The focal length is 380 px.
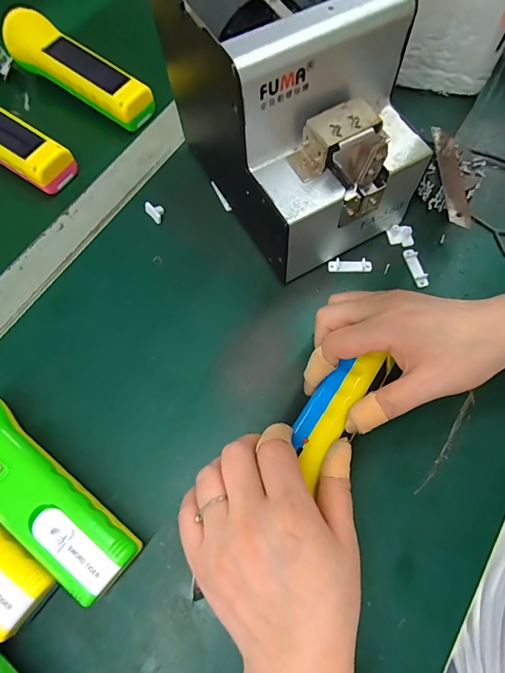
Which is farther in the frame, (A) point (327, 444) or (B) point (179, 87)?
(B) point (179, 87)

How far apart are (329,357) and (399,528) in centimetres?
13.3

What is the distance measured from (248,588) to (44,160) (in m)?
0.38

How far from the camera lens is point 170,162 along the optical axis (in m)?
0.38

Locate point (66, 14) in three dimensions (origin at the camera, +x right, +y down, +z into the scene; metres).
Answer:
(-0.257, -0.446, 0.580)

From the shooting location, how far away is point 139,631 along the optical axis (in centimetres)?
23.9

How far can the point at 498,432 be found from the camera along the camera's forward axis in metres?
0.27

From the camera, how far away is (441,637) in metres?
0.23

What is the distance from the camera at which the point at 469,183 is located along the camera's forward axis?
0.33 m

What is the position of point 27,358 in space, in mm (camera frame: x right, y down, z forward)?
(-175, 19, 309)

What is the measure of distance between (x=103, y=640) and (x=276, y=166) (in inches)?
13.08

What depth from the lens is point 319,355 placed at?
25.2 centimetres

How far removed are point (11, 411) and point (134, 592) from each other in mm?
152

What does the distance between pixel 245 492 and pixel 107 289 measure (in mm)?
215

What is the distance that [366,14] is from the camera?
0.745 feet

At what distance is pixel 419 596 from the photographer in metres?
0.24

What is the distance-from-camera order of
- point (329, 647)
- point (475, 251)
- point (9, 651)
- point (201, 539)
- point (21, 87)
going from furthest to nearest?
1. point (21, 87)
2. point (475, 251)
3. point (9, 651)
4. point (201, 539)
5. point (329, 647)

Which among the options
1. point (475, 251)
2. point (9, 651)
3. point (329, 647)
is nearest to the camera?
point (329, 647)

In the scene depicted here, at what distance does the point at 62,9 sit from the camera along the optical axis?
0.58m

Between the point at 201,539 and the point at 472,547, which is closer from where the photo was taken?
the point at 201,539

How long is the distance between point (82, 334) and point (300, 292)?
18.0 centimetres

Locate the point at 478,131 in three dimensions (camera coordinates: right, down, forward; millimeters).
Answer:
(225, -202, 381)

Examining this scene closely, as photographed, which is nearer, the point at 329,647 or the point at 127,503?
the point at 329,647
